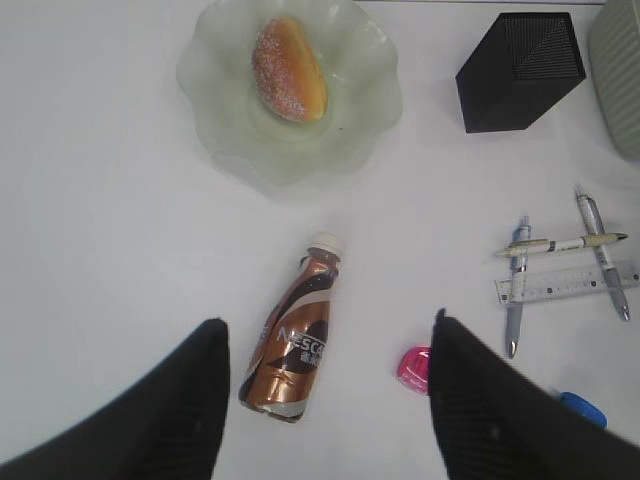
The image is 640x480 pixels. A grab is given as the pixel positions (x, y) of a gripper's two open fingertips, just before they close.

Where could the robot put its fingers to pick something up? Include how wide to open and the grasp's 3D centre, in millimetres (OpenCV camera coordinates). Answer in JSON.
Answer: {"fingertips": [[260, 305], [338, 334]], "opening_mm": 75, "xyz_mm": [-20, 87, 445]}

